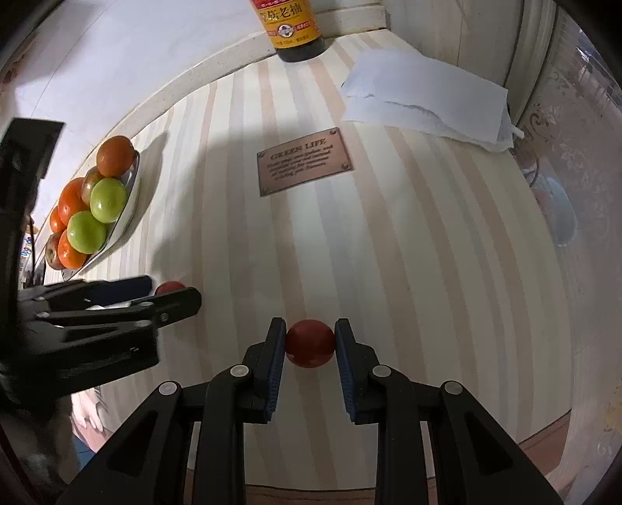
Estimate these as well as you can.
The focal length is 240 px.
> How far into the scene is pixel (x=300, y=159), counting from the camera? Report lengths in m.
0.176 meters.
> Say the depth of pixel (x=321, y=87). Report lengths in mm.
Pixel (x=321, y=87) sits about 192 millimeters away.
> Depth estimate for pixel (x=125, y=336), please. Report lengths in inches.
Estimated at 2.9 inches.
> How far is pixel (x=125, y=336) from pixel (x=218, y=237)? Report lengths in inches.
It's about 4.7 inches.
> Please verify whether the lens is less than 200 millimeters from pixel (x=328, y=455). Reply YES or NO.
YES
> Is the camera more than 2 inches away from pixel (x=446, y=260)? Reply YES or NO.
YES
